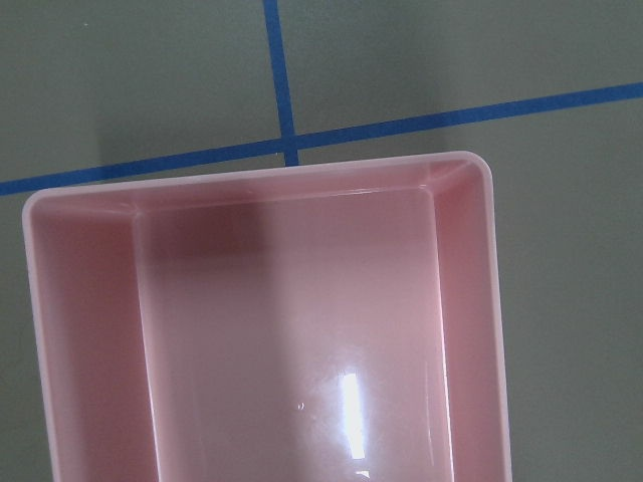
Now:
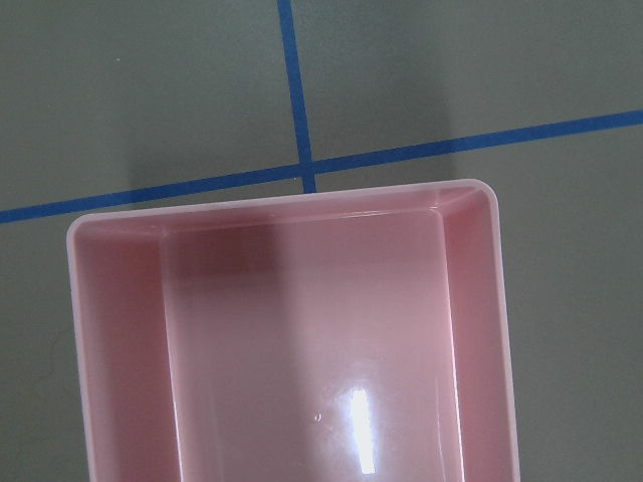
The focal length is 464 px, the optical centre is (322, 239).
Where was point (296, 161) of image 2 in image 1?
[278, 135]
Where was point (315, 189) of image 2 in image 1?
[299, 164]
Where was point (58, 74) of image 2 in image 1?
[21, 41]
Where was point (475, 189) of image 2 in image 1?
[468, 162]
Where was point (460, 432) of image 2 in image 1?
[450, 420]
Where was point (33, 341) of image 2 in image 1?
out of view
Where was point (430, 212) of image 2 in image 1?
[420, 189]
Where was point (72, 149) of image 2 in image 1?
[37, 122]
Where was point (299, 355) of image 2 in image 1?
[282, 342]
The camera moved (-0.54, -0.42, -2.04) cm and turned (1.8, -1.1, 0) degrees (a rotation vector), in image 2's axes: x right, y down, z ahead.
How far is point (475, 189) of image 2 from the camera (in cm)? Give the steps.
In image 1: (468, 162)
Lens distortion: small
Corrected for the turn = (468, 162) rotated by (-1.8, 1.1, 0) degrees = (477, 176)
Parallax in y = 176 - 189 = -13 px
Pixels from centre = 176 - 239 = -63 px
Depth = (focal length * move down - pixels from centre * move ahead) / parallax = (464 * (-0.42) - (-63) * (-2.04)) / (-13) = (-194.88 - 128.52) / (-13) = -323.4 / (-13) = 24.9 cm
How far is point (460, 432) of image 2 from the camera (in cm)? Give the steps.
In image 1: (450, 420)
Lens distortion: small
Corrected for the turn = (450, 420) rotated by (-1.8, 1.1, 0) degrees = (461, 438)
Parallax in y = 438 - 432 = 6 px, too small to triangulate
Depth by eye ~ 35.7 cm
